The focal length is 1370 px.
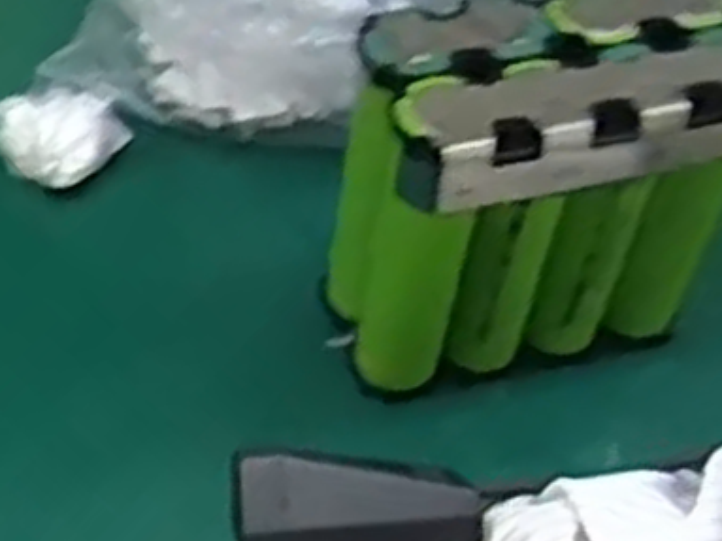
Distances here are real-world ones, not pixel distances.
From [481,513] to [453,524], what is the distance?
0.018 meters

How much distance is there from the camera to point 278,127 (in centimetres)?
62.2

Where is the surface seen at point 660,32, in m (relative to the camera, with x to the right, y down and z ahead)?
(0.104, -0.083, 0.493)

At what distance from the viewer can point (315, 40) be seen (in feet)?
1.789

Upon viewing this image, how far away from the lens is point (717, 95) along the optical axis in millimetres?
471

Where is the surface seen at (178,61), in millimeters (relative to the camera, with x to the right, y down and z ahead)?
(-84, -96, 622)

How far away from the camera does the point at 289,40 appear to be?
0.548 m

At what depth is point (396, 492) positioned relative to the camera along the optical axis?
390mm

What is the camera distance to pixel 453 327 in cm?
53.7

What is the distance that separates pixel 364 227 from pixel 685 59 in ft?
0.417

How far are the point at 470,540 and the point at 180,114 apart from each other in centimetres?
29.6

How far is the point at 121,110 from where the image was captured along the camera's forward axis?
2.015ft

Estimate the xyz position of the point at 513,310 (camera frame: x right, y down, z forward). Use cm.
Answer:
(5.7, 1.5, 52.9)

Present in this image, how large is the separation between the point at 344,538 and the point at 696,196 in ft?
0.851

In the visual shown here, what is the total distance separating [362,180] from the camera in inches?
19.79

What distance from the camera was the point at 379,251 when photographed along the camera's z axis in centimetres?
52.2
